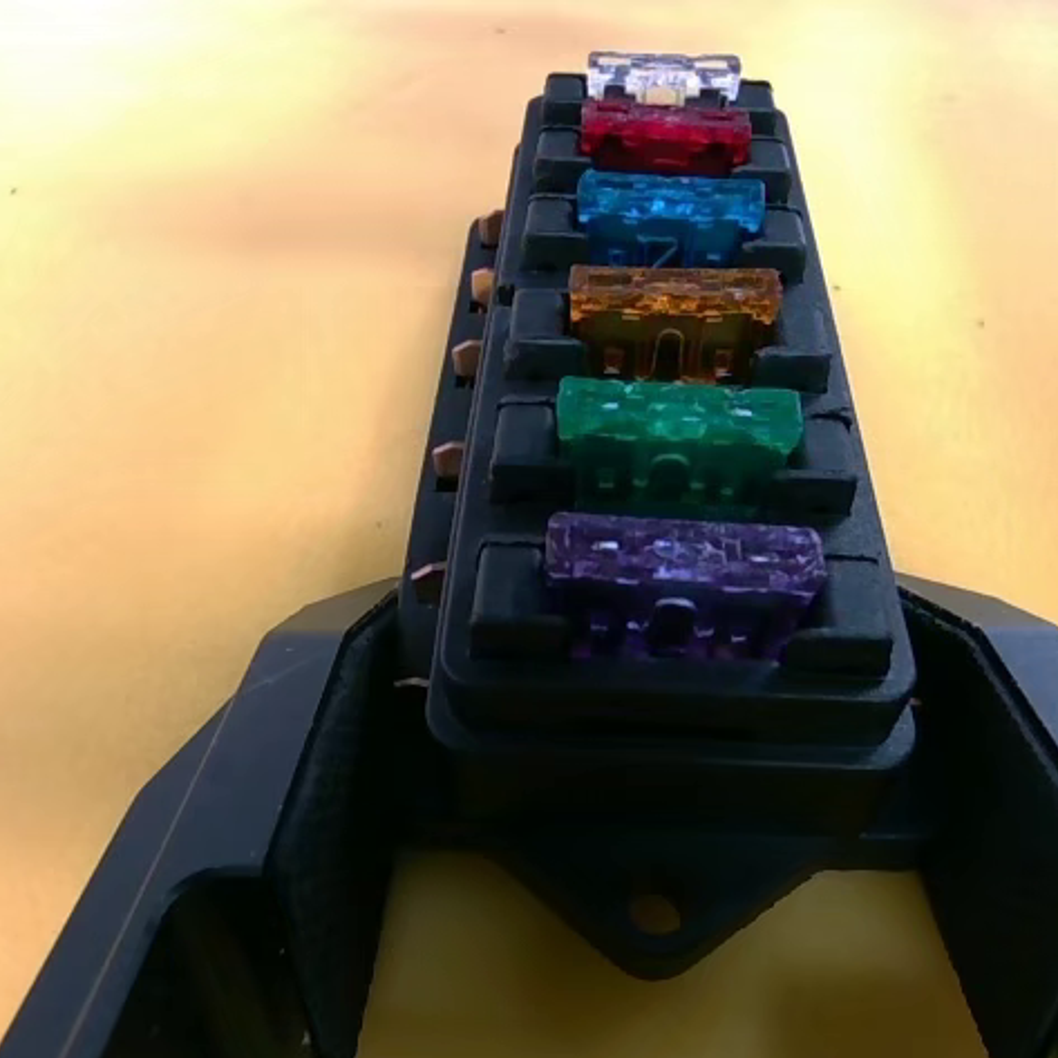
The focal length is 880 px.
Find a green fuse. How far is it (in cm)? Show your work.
Position in the image: (656, 446)
Edge pixels: (559, 440), (787, 455)
Size in the image = √((787 − 559)² + (455 − 440)²) = 228 px
Physical size ≈ 1.9 cm
Distance = focal length × physical size / size in the image = 880 × 1.9 / 228 = 7.3 cm
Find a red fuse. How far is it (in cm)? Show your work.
Position in the image: (627, 135)
Edge pixels: (582, 132), (747, 145)
Size in the image = √((747 − 582)² + (145 − 132)²) = 166 px
Physical size ≈ 2.2 cm
Distance = focal length × physical size / size in the image = 880 × 2.2 / 166 = 11.7 cm
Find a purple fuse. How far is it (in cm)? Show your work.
Position in the image: (656, 587)
Edge pixels: (546, 580), (814, 594)
Size in the image = √((814 − 546)² + (594 − 580)²) = 268 px
Physical size ≈ 2.0 cm
Distance = focal length × physical size / size in the image = 880 × 2.0 / 268 = 6.6 cm
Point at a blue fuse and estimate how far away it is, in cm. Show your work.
Position in the image: (647, 222)
Edge pixels: (578, 216), (761, 226)
Size in the image = √((761 − 578)² + (226 − 216)²) = 183 px
Physical size ≈ 2.2 cm
Distance = focal length × physical size / size in the image = 880 × 2.2 / 183 = 10.6 cm
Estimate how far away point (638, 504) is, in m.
0.079
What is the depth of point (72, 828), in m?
0.084
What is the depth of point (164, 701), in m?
0.093
